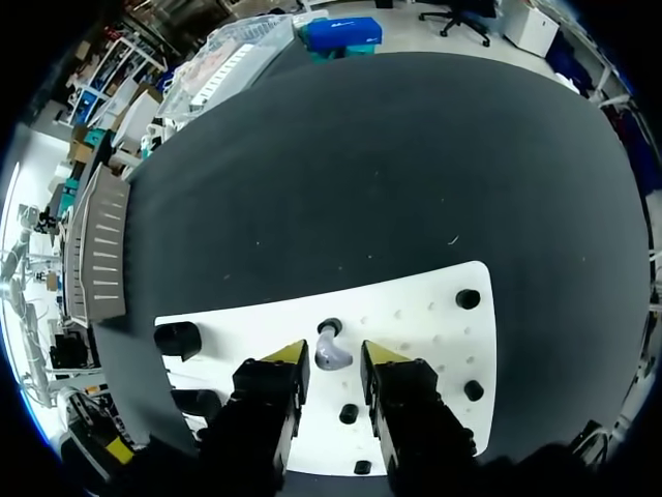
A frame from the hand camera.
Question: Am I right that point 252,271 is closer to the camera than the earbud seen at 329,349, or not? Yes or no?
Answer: No

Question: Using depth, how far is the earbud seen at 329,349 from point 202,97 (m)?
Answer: Approximately 0.620 metres

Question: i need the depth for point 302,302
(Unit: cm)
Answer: Approximately 13.2 centimetres

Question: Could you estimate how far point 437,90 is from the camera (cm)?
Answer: Approximately 12.9 centimetres

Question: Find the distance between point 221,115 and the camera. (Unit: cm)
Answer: Approximately 18.1 centimetres

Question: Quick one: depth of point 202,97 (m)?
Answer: Approximately 0.358 metres

